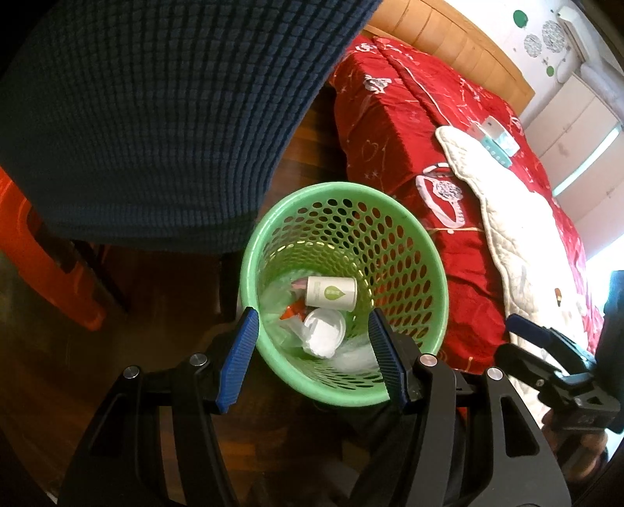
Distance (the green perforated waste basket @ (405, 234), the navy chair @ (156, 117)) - 32.9 centimetres
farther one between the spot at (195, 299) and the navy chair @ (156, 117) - The spot at (195, 299)
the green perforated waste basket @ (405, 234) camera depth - 33.4 centimetres
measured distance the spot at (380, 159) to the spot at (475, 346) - 48.7 centimetres
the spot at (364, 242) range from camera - 39.6 centimetres
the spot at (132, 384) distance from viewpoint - 5.3 centimetres
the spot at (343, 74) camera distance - 89.3 centimetres
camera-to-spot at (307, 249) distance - 44.9 centimetres
